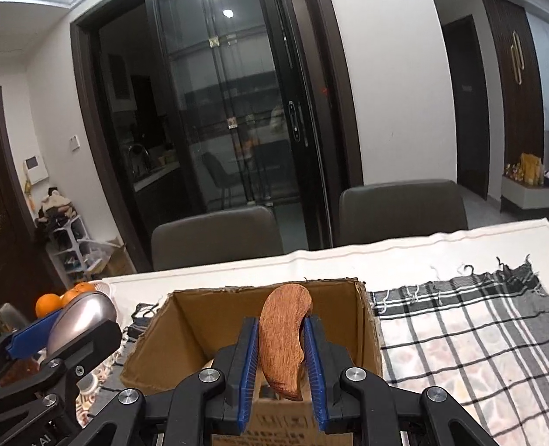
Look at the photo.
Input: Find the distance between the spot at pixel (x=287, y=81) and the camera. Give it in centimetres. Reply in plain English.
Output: The spot at pixel (x=287, y=81) is at a depth of 131.8 centimetres.
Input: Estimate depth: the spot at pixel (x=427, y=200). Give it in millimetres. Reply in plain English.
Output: The spot at pixel (x=427, y=200) has a depth from the camera of 647 millimetres.
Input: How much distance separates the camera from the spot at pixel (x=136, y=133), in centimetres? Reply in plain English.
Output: From where the picture was taken, the spot at pixel (x=136, y=133) is about 210.9 centimetres away.
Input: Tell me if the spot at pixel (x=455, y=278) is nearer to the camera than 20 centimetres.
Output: no
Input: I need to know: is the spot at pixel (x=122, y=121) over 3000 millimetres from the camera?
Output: no
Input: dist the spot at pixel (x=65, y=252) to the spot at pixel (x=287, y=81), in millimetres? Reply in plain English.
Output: The distance from the spot at pixel (x=65, y=252) to the spot at pixel (x=287, y=81) is 1814 millimetres.
